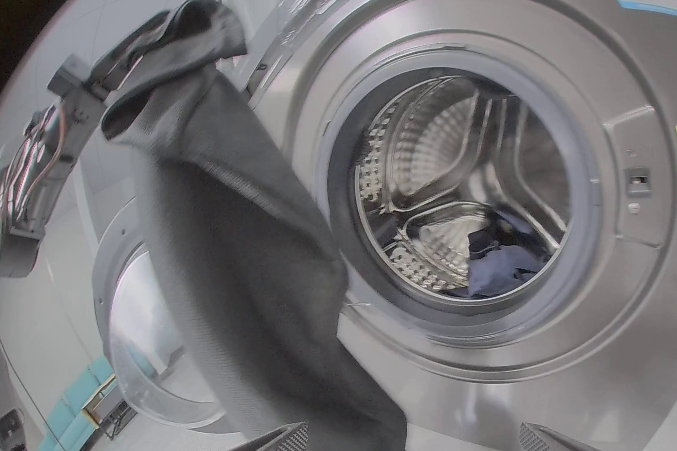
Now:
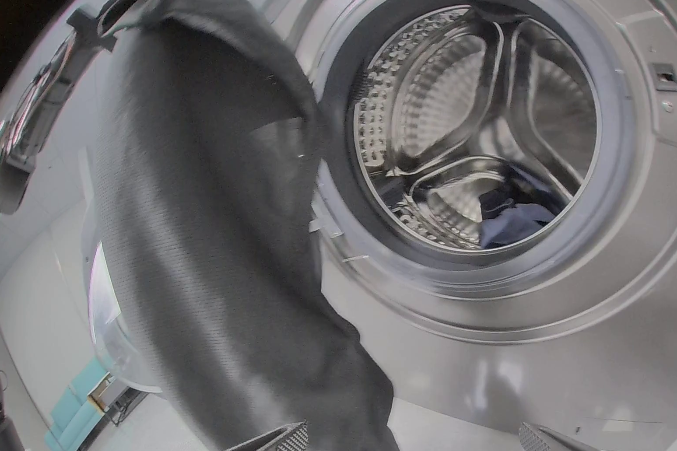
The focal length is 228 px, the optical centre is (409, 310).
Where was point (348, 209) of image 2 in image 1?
[353, 266]
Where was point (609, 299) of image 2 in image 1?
[571, 353]
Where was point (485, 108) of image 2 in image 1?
[475, 156]
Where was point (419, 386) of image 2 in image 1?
[416, 409]
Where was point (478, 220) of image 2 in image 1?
[465, 255]
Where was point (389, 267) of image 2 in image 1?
[391, 316]
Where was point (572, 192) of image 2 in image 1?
[551, 236]
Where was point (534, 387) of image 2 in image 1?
[514, 413]
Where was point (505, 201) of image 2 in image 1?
[491, 243]
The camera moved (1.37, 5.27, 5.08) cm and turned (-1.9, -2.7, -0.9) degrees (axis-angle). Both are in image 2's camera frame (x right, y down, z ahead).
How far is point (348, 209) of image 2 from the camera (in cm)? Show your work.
Match in image 1: (353, 266)
Lens distortion: too large to triangulate
Estimated depth: about 27.1 cm
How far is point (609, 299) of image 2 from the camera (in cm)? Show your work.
Match in image 1: (571, 353)
Lens distortion: too large to triangulate
Estimated depth: about 15.8 cm
